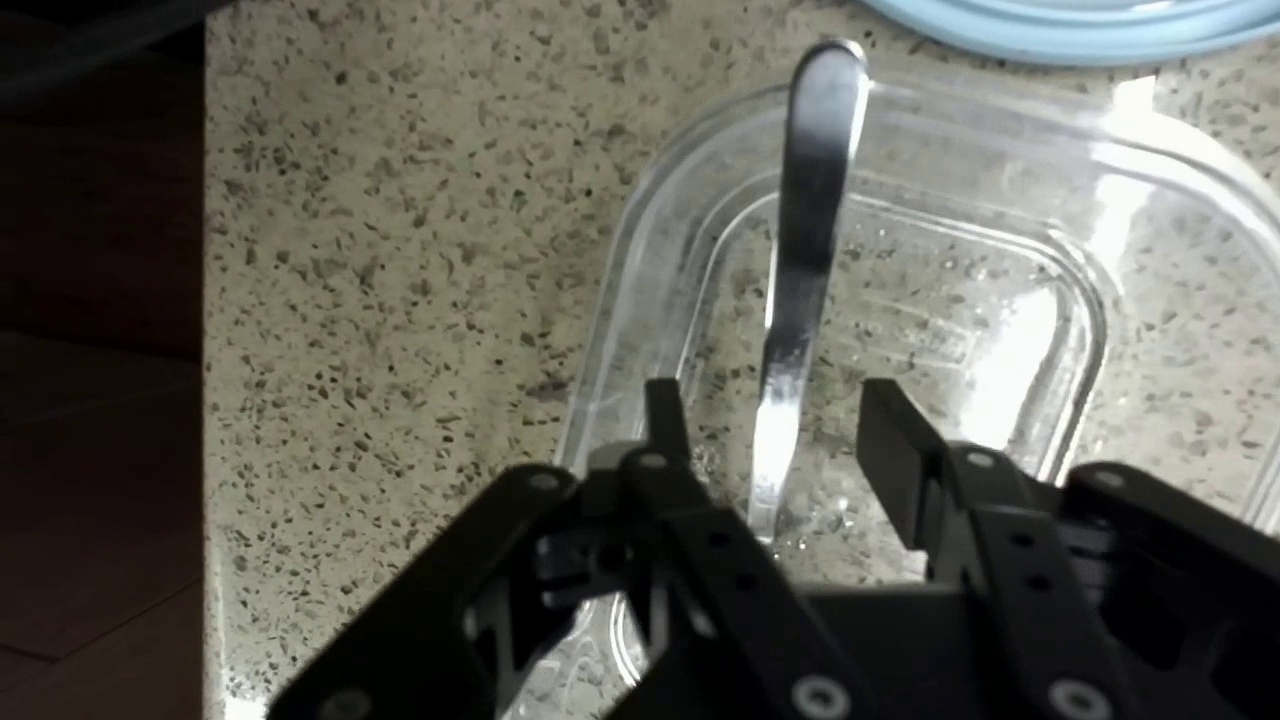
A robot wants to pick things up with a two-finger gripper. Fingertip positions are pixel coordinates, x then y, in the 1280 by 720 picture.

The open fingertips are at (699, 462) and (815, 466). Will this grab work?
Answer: No

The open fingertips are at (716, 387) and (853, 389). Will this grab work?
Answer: Yes

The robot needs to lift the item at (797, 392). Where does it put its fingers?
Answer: [[712, 357], [864, 376]]

